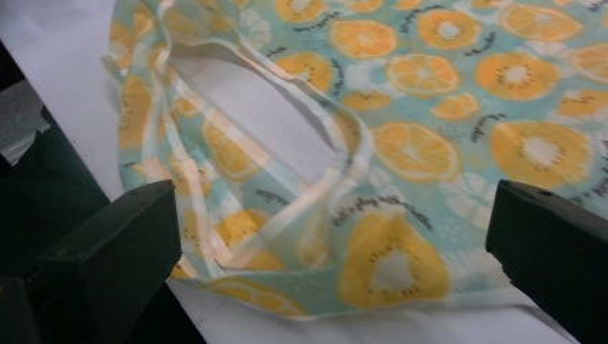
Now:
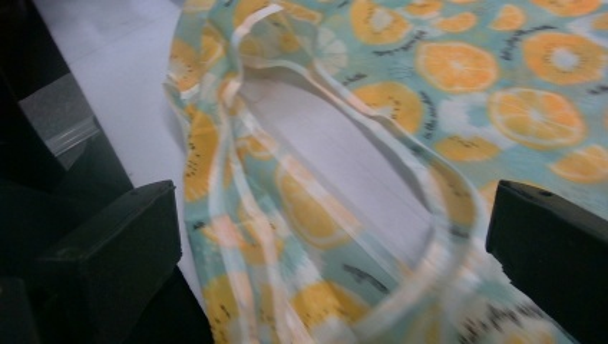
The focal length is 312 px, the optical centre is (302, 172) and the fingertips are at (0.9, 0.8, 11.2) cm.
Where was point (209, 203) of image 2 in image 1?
[143, 151]
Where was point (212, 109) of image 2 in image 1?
[144, 73]
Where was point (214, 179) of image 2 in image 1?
[148, 134]
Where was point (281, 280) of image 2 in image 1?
[206, 210]
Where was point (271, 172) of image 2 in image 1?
[199, 126]
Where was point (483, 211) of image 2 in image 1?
[368, 140]
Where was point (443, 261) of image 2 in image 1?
[334, 178]
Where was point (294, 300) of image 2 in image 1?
[218, 226]
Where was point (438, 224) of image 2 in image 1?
[338, 158]
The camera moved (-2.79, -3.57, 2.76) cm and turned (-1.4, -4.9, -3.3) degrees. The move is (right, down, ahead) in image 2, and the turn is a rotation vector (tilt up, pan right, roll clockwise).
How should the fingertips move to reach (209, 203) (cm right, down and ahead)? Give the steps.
Match in image 1: (143, 151)
Lens distortion: small
Without the rotation = (143, 151) rotated by (1.4, 4.9, 3.3) degrees = (177, 136)
Parallax in y = 136 − 203 = -67 px
Pixels from centre = 136 − 172 = -36 px
Depth = (focal length × move down − pixels from centre × move ahead) / parallax = (312 × (-3.57) − (-36) × 2.76) / (-67) = (-1113.84 − (-99.36)) / (-67) = -1014.48 / (-67) = 15.1 cm
Right of the camera = (x − centre x) × depth / focal length = (209 − 302) × 15.1 / 312 = -4.5 cm
Down from the camera = (y − centre y) × depth / focal length = (203 − 172) × 15.1 / 312 = 1.5 cm
From the fingertips = (right, down, depth) − fingertips = (-4.5, 1.5, 15.1) − (0.9, 0.8, 11.2) = (-5.4, 0.7, 3.9) cm
Would closing now pinch that exact spot? no
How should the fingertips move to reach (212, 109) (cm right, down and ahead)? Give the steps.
Match in image 1: (144, 73)
Lens distortion: small
Without the rotation = (144, 73) rotated by (1.4, 4.9, 3.3) degrees = (181, 60)
Parallax in y = 60 − 109 = -49 px
Pixels from centre = 60 − 172 = -112 px
Depth = (focal length × move down − pixels from centre × move ahead) / parallax = (312 × (-3.57) − (-112) × 2.76) / (-49) = (-1113.84 − (-309.12)) / (-49) = -804.72 / (-49) = 16.4 cm
Right of the camera = (x − centre x) × depth / focal length = (212 − 302) × 16.4 / 312 = -4.7 cm
Down from the camera = (y − centre y) × depth / focal length = (109 − 172) × 16.4 / 312 = -3.3 cm
From the fingertips = (right, down, depth) − fingertips = (-4.7, -3.3, 16.4) − (0.9, 0.8, 11.2) = (-5.6, -4.1, 5.2) cm
Would closing now pinch that exact spot? no
